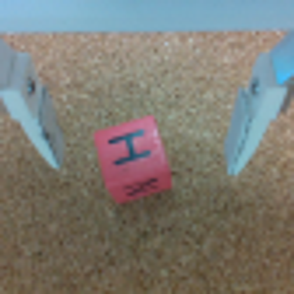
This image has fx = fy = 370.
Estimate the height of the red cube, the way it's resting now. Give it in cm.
Roughly 4.9 cm

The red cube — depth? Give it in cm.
Roughly 18.4 cm

